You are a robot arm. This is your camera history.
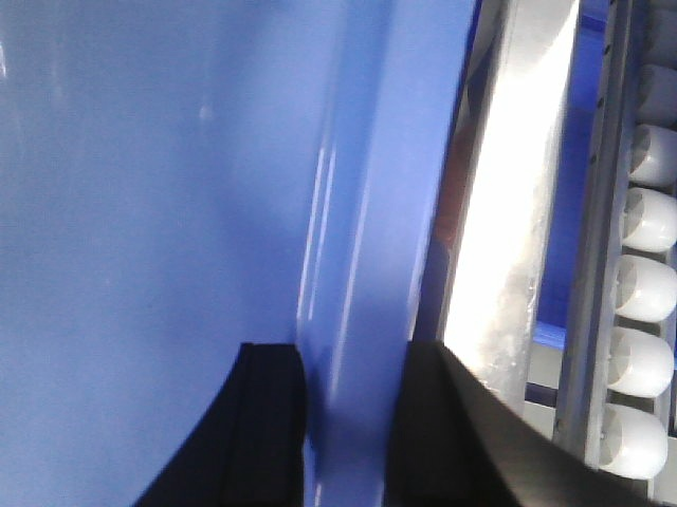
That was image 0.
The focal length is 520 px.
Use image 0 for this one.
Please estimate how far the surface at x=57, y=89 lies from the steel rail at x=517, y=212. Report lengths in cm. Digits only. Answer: 17.6
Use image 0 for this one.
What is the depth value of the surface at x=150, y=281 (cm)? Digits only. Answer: 16.9
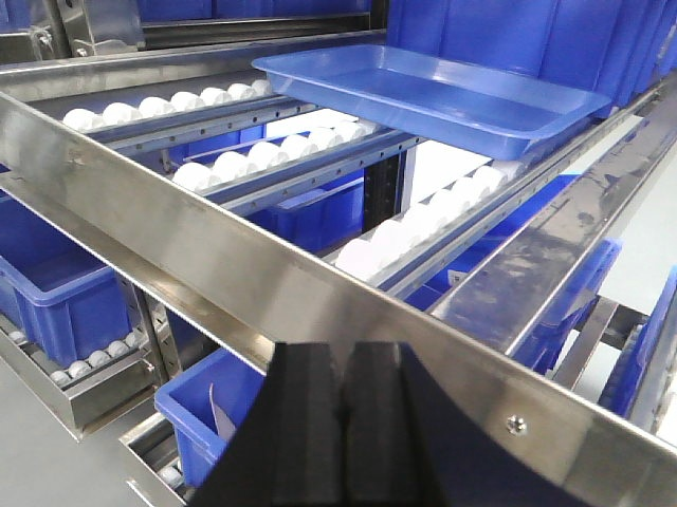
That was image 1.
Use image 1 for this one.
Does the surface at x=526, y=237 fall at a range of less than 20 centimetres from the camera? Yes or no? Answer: no
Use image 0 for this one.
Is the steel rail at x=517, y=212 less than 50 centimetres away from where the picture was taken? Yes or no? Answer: yes
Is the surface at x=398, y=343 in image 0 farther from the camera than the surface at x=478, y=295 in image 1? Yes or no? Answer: no
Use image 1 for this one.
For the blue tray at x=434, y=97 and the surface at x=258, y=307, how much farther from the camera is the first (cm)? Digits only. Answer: 36.7
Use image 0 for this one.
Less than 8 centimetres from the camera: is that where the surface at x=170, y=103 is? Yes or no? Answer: no
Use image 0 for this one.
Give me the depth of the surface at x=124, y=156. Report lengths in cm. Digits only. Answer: 17.0
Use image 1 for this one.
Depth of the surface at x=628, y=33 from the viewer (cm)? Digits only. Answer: 58.5
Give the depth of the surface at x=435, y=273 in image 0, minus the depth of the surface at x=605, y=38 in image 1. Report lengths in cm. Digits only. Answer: -38.6
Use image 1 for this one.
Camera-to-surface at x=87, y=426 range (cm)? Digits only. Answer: 95.2
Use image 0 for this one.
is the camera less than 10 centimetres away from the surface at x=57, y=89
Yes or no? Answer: no
